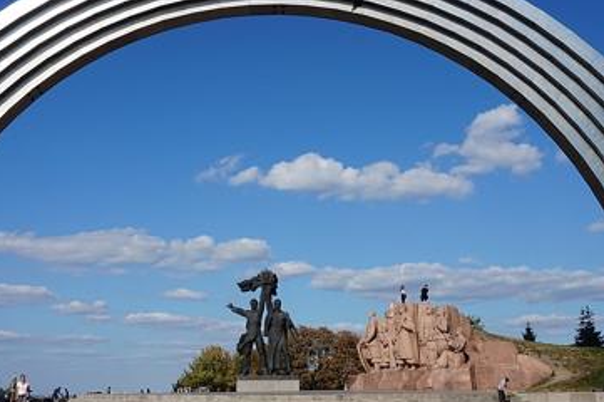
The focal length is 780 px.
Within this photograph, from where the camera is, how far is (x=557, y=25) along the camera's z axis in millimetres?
36486

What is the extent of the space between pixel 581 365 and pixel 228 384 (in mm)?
51179

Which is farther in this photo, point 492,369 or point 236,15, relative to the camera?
point 236,15

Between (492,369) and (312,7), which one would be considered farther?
(312,7)

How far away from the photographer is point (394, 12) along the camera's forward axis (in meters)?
36.8

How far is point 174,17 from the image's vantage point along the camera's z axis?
36.3 metres

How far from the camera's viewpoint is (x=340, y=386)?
6789cm

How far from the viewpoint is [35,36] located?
35.0 metres

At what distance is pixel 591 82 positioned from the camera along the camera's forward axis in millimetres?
36338

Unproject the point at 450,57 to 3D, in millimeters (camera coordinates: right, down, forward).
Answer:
(7155, -6880, 38077)

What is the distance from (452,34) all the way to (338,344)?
120 feet

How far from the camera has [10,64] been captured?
34.7 meters

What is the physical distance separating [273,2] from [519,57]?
462 inches

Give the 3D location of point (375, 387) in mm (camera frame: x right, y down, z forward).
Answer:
(3053, 7753, 32513)

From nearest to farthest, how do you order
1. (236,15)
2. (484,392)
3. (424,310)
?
(484,392)
(424,310)
(236,15)

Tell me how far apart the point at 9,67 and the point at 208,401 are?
1845 cm

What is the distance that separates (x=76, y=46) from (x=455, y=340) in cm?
2116

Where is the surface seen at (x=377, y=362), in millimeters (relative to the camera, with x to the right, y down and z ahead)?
(3176, 6826, 33098)

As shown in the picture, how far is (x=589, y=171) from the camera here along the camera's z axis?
3679 cm

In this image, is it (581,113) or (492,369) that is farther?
(581,113)

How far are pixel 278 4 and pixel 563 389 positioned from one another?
20.9 meters

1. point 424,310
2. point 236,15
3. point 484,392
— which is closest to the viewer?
point 484,392

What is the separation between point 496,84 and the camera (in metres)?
37.8
